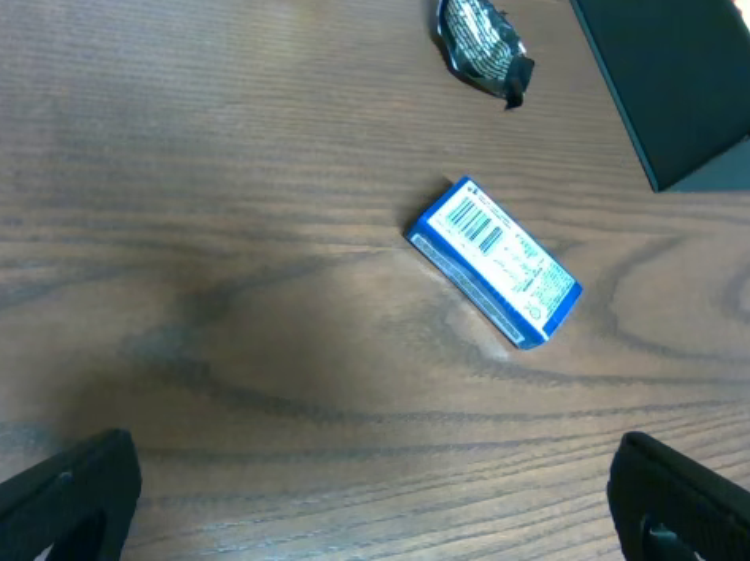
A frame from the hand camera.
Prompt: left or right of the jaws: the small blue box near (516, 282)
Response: Right

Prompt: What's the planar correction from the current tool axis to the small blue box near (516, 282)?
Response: 6.4 cm right / 2.9 cm down

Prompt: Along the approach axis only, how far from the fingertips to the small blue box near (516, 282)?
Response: About 12.9 cm

